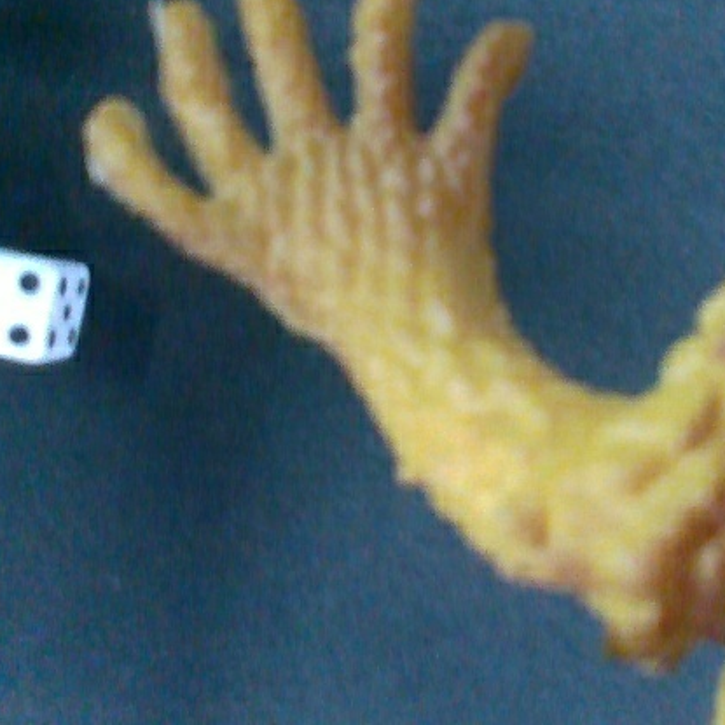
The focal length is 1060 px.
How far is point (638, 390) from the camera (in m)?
0.183
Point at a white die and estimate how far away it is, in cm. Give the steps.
Pixel: (16, 304)
Endpoints: (6, 358), (26, 253)
Apparent size = sqrt((26 - 6)^2 + (358 - 253)^2) = 107 px
True size ≈ 1.7 cm
Distance = focal length * true size / apparent size = 1060 * 1.7 / 107 = 16.8 cm
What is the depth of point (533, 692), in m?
0.183
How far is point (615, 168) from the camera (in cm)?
18.3
